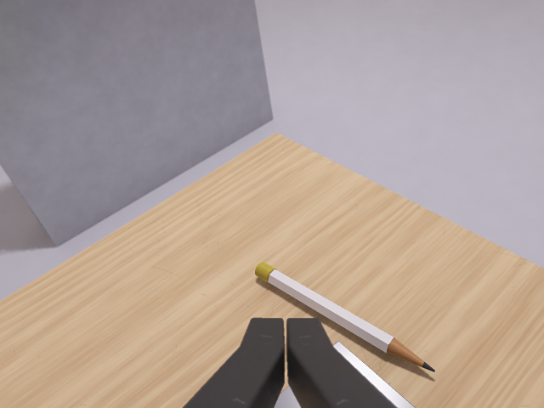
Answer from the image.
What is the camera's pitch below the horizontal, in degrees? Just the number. 41
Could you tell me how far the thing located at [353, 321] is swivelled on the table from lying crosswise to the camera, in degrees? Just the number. 40
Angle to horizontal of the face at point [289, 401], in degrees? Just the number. 0
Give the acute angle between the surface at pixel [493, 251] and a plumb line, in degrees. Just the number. 90
